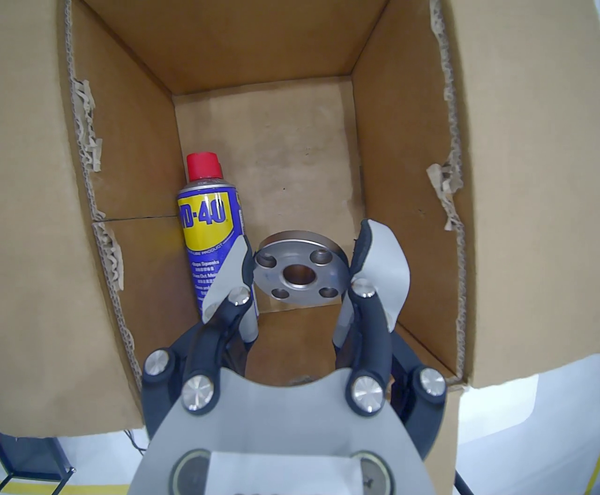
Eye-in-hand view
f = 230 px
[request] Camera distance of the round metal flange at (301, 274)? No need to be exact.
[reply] 12 cm.
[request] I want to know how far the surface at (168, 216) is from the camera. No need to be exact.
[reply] 22 cm.
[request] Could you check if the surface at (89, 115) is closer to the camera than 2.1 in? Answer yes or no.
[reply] No.
